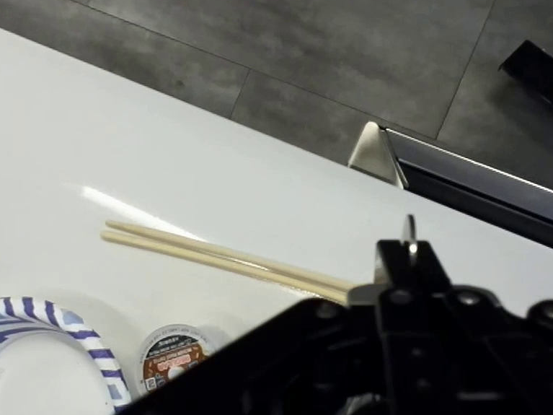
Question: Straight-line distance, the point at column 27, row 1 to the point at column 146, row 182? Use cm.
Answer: I'd say 134.4cm.

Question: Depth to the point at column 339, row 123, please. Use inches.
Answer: Close to 48.7in.

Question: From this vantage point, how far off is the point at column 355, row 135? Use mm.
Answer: Close to 1224mm.

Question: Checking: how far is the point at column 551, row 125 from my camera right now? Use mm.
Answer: 1099mm from the camera.

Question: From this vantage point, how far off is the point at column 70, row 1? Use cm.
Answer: That's 142.2cm.

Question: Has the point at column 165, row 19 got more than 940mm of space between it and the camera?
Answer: Yes

